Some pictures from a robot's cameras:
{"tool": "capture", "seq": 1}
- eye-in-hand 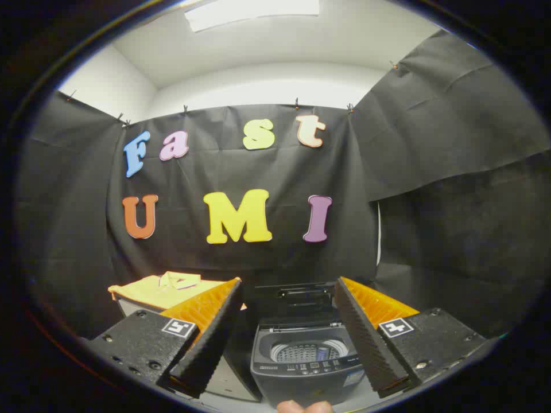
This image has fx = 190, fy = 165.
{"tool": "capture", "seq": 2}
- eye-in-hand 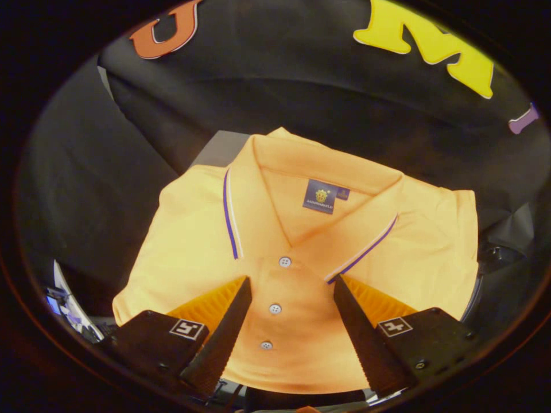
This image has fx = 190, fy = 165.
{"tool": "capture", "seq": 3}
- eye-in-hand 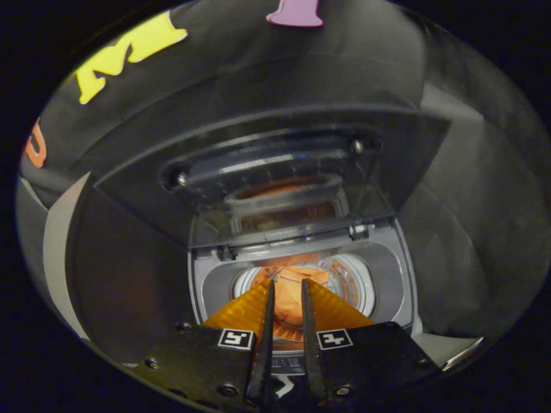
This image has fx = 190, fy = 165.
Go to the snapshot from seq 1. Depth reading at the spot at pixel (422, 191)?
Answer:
~60.9 centimeters
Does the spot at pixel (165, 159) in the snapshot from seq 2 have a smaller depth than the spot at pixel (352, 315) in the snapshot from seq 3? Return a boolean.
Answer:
false
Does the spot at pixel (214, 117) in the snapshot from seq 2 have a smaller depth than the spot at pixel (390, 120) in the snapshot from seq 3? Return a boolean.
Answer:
false
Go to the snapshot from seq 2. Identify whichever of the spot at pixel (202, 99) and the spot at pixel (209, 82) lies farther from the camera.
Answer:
the spot at pixel (202, 99)
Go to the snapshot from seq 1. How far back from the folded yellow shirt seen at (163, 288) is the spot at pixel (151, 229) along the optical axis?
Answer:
~47.0 centimeters
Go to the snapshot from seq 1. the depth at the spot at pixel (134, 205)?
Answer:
~95.0 centimeters
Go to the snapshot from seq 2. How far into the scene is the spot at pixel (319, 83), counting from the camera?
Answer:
~36.5 centimeters
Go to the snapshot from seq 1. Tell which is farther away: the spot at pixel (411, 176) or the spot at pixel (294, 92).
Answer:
the spot at pixel (294, 92)
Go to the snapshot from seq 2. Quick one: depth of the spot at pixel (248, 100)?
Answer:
~48.5 centimeters
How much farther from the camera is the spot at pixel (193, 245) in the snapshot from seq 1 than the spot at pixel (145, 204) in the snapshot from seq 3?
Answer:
79.1 centimeters
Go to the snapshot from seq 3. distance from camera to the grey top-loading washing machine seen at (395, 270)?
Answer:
~23.0 centimeters
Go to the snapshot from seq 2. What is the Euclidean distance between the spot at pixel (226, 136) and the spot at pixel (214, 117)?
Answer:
~34.2 centimeters
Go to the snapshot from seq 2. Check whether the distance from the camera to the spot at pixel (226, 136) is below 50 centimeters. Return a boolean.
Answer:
true
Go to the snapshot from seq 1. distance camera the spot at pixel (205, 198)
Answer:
~100.2 centimeters
